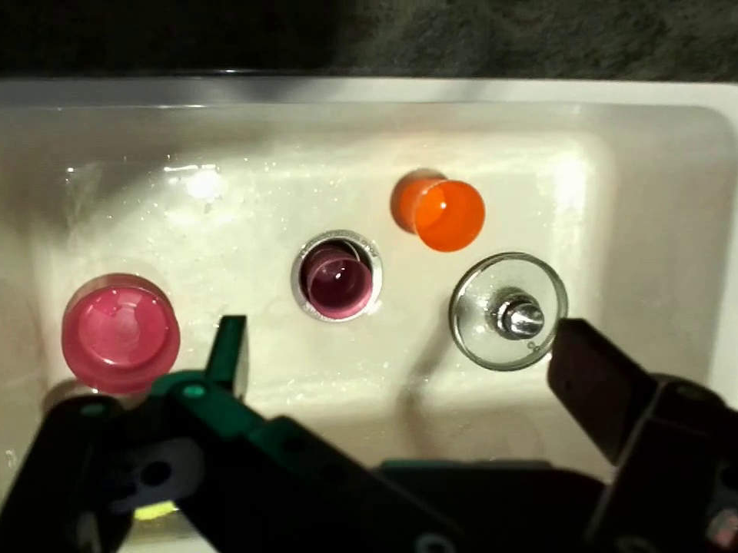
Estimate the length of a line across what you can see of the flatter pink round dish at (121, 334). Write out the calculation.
Actual span ≈ 12.4 cm
Opposite edges: (61, 334), (179, 334)
Span in the image = 179 - 61 = 118 px
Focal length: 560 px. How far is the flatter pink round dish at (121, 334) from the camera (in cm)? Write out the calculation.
Depth = focal length · actual span / span in the image = 560 · 12.4 / 118 = 58.8 cm
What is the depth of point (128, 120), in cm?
55.4
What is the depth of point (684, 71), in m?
0.535
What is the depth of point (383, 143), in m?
0.630
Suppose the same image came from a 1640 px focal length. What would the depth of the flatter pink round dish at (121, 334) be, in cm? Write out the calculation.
Depth = focal length · actual span / span in the image = 1640 · 12.4 / 118 = 172.3 cm
